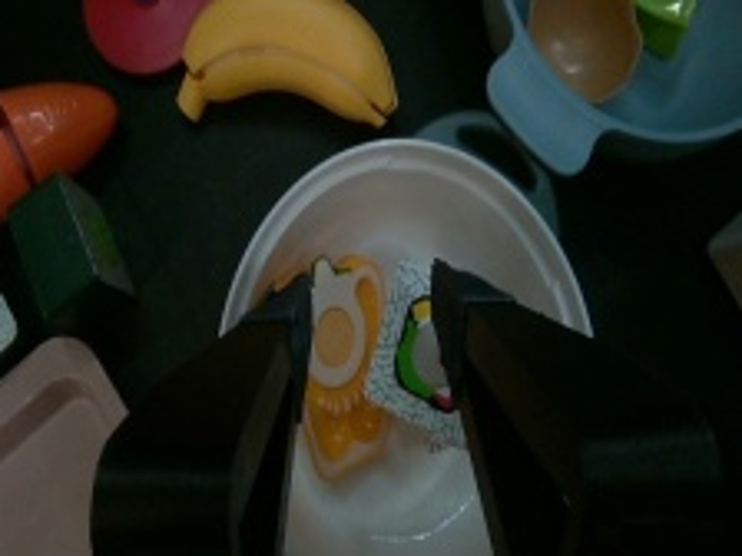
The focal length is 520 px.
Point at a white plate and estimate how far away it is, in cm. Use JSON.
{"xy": [395, 554], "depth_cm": 20.4}
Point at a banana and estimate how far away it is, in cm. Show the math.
Position in the image: (256, 34)
Edges: (185, 46), (384, 53)
Size in the image = sqrt((384 - 185)^2 + (53 - 46)^2) = 199 px
Real size: about 9.3 cm
Depth = focal length * real size / size in the image = 520 * 9.3 / 199 = 24.3 cm
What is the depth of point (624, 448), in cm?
7.1
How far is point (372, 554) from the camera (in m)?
0.204
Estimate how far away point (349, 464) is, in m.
0.205
